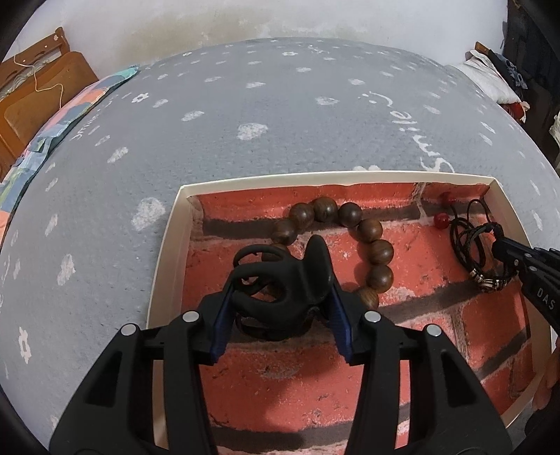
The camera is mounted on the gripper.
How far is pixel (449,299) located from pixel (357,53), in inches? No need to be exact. 32
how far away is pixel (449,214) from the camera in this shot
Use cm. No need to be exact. 17
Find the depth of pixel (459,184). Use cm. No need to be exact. 16
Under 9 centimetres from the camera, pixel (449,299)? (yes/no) no
